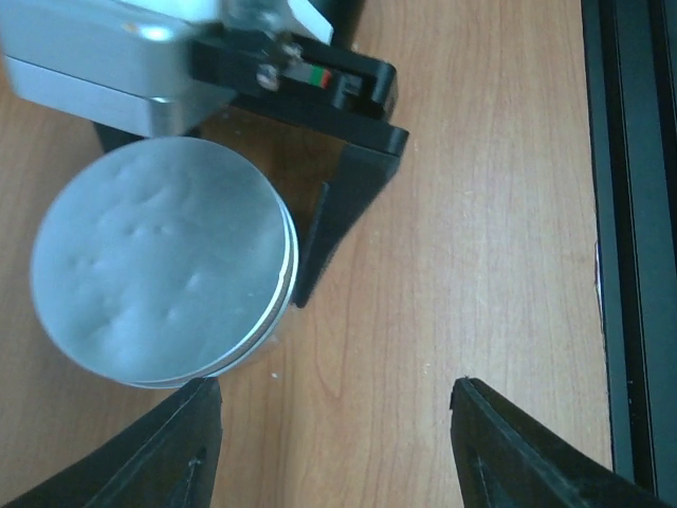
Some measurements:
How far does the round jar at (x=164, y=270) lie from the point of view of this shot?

around 13.0 centimeters

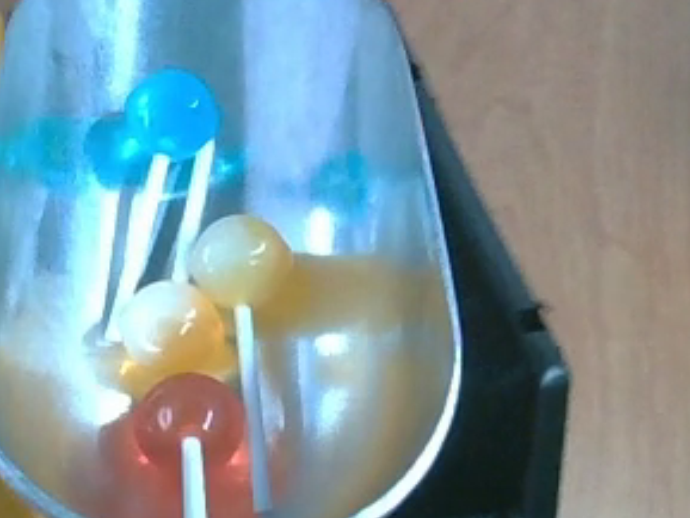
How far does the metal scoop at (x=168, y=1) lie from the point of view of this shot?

around 14.1 centimeters

